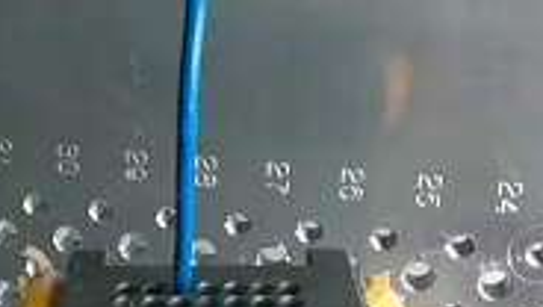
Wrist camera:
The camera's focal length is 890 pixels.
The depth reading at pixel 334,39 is 230 mm.
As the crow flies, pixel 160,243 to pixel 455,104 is 89 mm.
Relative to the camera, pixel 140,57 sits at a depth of 237 mm.
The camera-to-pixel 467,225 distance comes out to 240 mm.
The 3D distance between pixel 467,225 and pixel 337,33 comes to 62 mm.
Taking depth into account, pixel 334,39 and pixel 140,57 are 52 mm apart.
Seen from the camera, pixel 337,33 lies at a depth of 229 mm.
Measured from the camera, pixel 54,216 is 253 mm away.
